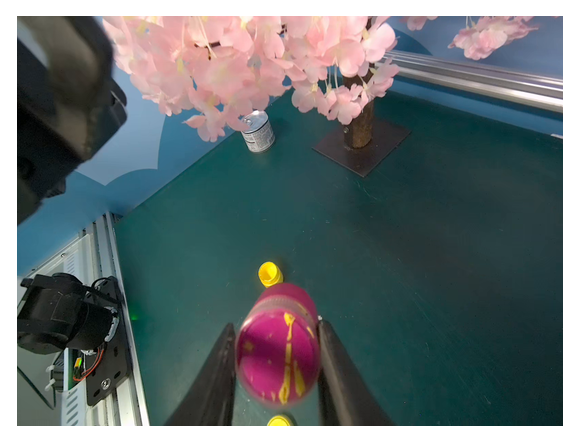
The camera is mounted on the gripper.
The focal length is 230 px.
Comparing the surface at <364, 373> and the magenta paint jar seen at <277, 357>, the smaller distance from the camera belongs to the magenta paint jar seen at <277, 357>.
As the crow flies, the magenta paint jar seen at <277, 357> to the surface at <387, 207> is 36.9 cm.
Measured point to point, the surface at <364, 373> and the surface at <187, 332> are 26.8 cm apart.
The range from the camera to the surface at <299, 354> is 8.3 cm.
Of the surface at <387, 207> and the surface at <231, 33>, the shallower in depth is the surface at <231, 33>.
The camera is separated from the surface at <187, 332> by 37.0 cm.
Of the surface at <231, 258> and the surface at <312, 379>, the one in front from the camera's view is the surface at <312, 379>.
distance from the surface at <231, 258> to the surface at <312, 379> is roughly 36.2 cm
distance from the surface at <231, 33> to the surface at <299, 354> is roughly 19.3 cm
